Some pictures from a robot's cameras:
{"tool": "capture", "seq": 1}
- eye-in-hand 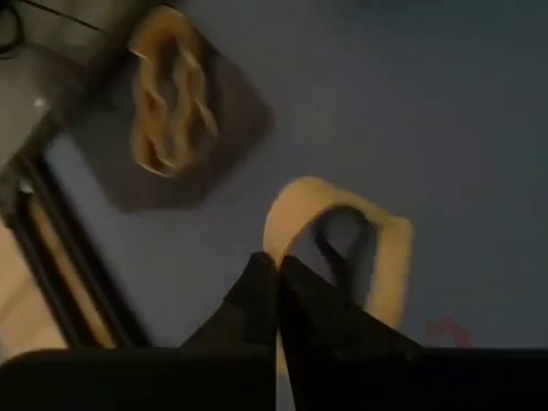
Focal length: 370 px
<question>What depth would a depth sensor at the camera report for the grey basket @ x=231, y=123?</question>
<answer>around 0.335 metres</answer>
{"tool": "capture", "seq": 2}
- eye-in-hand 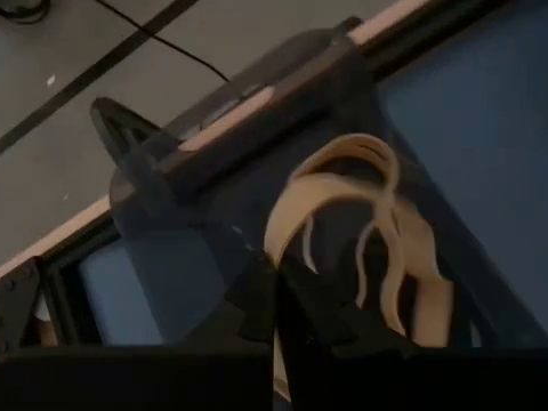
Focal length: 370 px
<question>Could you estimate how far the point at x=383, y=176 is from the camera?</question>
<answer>around 0.185 metres</answer>
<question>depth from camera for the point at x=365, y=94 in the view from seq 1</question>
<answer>around 0.298 metres</answer>
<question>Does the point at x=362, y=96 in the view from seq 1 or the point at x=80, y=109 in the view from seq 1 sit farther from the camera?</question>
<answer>the point at x=80, y=109 in the view from seq 1</answer>
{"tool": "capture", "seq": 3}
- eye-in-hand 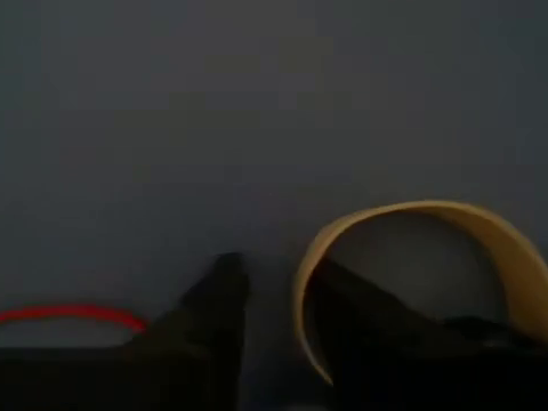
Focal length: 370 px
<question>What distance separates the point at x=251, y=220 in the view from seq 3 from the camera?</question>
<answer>around 0.110 metres</answer>
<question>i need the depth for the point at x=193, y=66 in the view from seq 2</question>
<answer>around 1.318 metres</answer>
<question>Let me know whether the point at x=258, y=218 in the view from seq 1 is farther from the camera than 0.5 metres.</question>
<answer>nope</answer>
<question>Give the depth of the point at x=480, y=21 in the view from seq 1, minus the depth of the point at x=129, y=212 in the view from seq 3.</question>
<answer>0.172 metres</answer>
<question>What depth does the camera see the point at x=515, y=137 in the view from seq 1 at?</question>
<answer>around 0.261 metres</answer>
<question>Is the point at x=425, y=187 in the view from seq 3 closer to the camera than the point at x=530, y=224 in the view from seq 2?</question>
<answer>yep</answer>
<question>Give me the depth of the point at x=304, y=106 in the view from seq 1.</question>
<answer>around 0.314 metres</answer>
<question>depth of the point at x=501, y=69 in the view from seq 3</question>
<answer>around 0.125 metres</answer>
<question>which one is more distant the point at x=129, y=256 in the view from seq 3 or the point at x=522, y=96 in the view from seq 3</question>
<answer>the point at x=522, y=96 in the view from seq 3</answer>
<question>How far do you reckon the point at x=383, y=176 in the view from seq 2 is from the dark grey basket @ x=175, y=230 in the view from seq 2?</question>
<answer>around 0.137 metres</answer>
